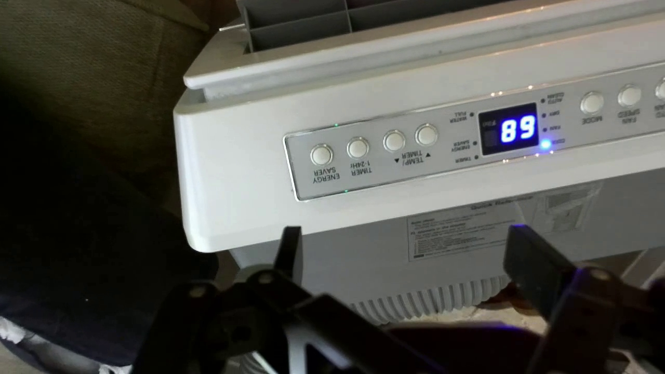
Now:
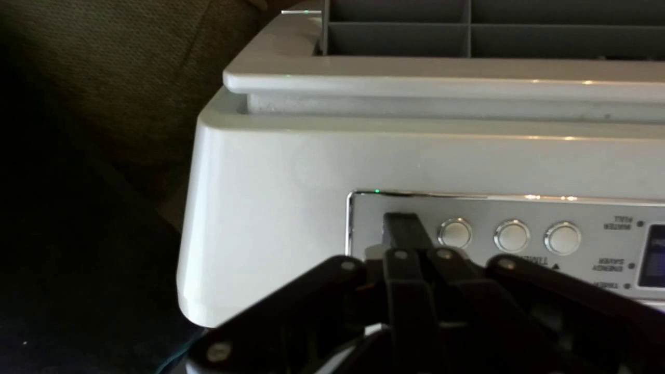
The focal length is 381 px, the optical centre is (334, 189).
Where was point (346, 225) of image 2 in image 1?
[287, 158]
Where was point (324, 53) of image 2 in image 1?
[251, 51]
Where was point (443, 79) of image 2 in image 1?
[326, 49]
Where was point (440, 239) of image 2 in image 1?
[349, 153]
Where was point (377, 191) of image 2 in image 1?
[300, 131]
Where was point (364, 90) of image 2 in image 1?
[278, 68]
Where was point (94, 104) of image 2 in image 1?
[91, 130]
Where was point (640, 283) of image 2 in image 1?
[484, 153]
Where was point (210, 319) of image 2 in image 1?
[213, 247]
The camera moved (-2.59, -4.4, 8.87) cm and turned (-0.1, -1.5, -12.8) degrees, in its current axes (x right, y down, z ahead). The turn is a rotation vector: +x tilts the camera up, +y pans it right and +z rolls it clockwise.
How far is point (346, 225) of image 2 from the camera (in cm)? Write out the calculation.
In image 1: (287, 158)
Lens distortion: small
Without the rotation = (287, 158) rotated by (0.1, 1.5, 12.8) degrees = (305, 149)
Disparity in y = 149 - 225 = -76 px
Pixels from centre = 149 - 189 = -40 px
Depth = (focal length × move down - pixels from centre × move ahead) / disparity = (381 × (-4.4) - (-40) × 8.87) / (-76) = (-1676.4 - (-354.8)) / (-76) = -1321.6 / (-76) = 17.4 cm
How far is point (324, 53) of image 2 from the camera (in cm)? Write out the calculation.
In image 1: (251, 51)
Lens distortion: small
Without the rotation = (251, 51) rotated by (0.1, 1.5, 12.8) degrees = (294, 37)
Disparity in x = 294 - 324 = -30 px
Pixels from centre = 294 - 334 = -40 px
Depth = (focal length × move right - pixels from centre × move ahead) / disparity = (381 × (-2.59) - (-40) × 8.87) / (-30) = (-986.79 - (-354.8)) / (-30) = -631.99 / (-30) = 21.1 cm
